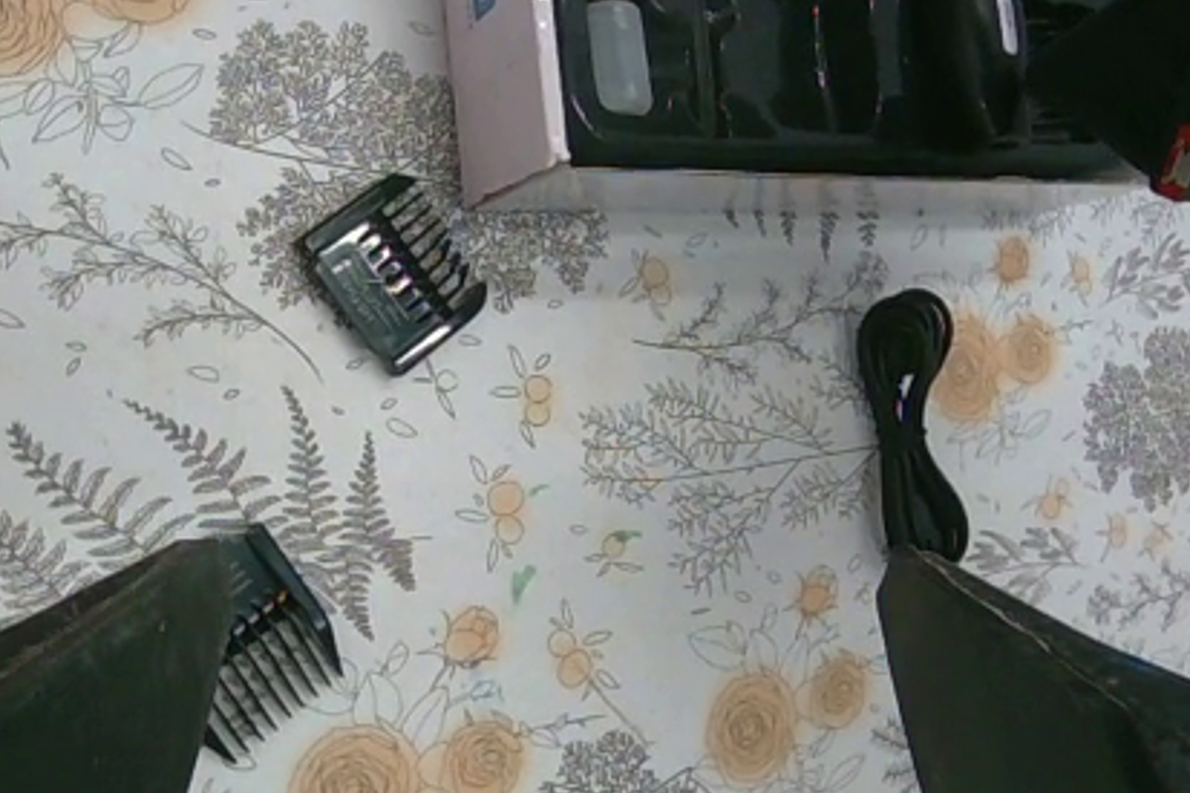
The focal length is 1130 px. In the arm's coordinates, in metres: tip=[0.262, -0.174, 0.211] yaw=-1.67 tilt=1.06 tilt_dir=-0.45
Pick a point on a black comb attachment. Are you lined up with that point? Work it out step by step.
Black comb attachment: at (387, 263)
Where the gripper would land if it went straight down: (202, 544)
Gap right in the image ≈ 0.047 m
Gap up in the image ≈ 0.082 m
Image right, in the arm's axes = (cos(yaw), sin(yaw)) = (cos(-1.67), sin(-1.67)) = (-0.099, -0.995)
Image up, in the arm's axes = (-sin(yaw), cos(yaw)) = (0.995, -0.099)
Move = gap right · image right + gap up · image up = 0.047 · (-0.099, -0.995) + 0.082 · (0.995, -0.099) = (0.077, -0.055) m
New position = tip + move = (0.262, -0.174) + (0.077, -0.055) = (0.339, -0.229) m
Length of the move = √(0.077² + (-0.055)²) = 0.095 m
Lined up (within 0.02 m)? 0.095 ≥ 0.02, so no
